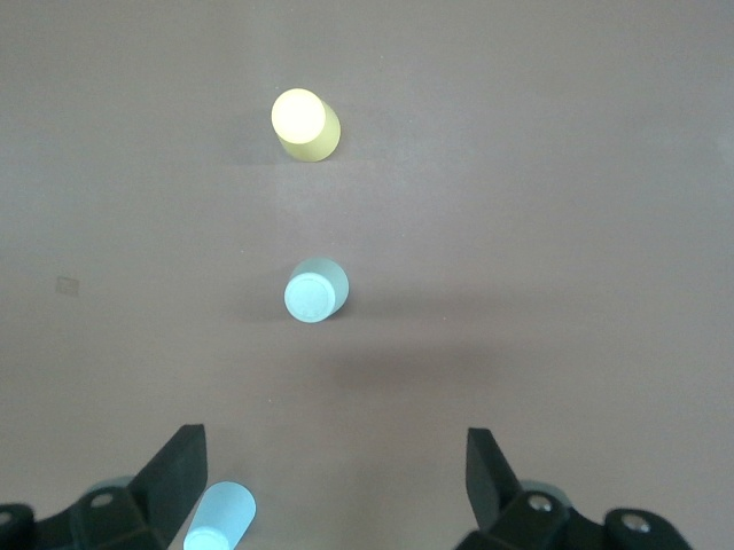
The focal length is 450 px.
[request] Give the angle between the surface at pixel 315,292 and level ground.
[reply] approximately 4 degrees
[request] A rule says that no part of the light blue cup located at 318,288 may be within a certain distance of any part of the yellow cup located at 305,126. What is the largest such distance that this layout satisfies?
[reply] approximately 5 in
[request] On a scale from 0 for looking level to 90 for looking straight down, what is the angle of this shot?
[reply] approximately 83 degrees
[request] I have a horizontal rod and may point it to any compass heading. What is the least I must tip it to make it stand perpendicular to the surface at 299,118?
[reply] approximately 84 degrees
